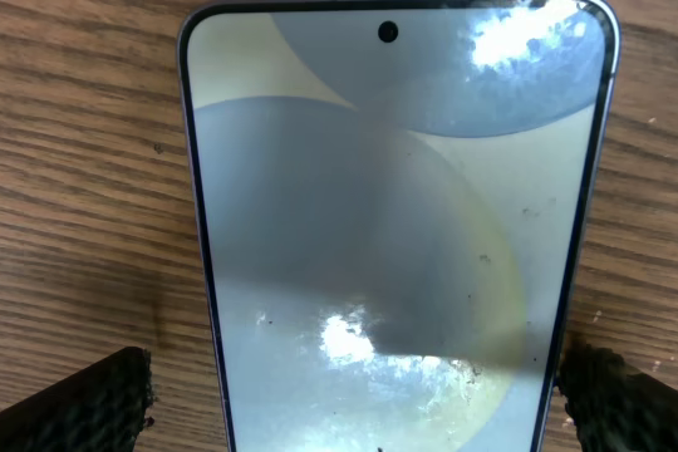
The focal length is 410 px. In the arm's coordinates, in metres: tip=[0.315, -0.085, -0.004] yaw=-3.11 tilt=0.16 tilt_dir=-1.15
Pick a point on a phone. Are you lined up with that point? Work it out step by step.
Phone: at (383, 226)
Going straight down, the gripper lands at: (342, 370)
Error right in the image: about 0.009 m
Error up in the image: about 0.036 m
Image right, in the arm's axes = (cos(yaw), sin(yaw)) = (cos(-3.11), sin(-3.11)) = (-1.000, -0.032)
Image up, in the arm's axes = (-sin(yaw), cos(yaw)) = (0.032, -1.000)
Move = error right * image right + error up * image up = 0.009 * (-1.000, -0.032) + 0.036 * (0.032, -1.000) = (-0.008, -0.036) m
New position = tip + move = (0.315, -0.085) + (-0.008, -0.036) = (0.307, -0.121) m
Distance to move = sqrt((-0.008)^2 + (-0.036)^2) = 0.037 m
Lined up (within 0.02 m)? 0.037 >= 0.02, so no
